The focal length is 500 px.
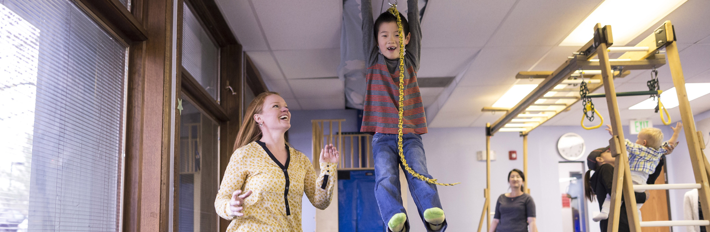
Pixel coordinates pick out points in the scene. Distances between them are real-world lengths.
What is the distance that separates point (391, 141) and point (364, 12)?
0.81 m

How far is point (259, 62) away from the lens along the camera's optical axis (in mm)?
5023

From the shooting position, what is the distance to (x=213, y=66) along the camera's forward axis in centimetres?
420

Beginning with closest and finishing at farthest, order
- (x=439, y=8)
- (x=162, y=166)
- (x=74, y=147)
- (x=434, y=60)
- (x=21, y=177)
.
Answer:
(x=21, y=177) → (x=74, y=147) → (x=162, y=166) → (x=439, y=8) → (x=434, y=60)

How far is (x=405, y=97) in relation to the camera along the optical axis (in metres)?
2.69

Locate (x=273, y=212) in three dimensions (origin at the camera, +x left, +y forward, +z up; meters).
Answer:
(0.36, 2.24, -0.43)

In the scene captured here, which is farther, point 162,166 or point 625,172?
point 625,172

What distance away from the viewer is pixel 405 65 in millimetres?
2803

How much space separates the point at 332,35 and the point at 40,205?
112 inches

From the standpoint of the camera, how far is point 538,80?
5816mm

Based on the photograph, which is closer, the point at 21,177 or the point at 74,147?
the point at 21,177

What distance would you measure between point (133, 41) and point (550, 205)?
737 cm

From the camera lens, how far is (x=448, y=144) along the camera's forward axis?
841 centimetres

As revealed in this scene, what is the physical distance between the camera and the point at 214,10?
3.70m

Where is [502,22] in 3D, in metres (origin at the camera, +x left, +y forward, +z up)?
(-1.17, 3.97, 0.74)

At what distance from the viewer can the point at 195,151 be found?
3570mm

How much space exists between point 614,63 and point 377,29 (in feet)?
5.36

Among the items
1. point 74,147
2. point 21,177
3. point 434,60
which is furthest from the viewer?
point 434,60

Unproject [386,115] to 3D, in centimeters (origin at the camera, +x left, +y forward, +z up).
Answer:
(-17, 265, 0)

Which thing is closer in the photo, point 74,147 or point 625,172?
point 74,147

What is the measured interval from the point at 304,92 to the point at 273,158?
4110 millimetres

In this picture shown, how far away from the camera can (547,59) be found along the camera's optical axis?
491 cm

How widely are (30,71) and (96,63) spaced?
458 mm
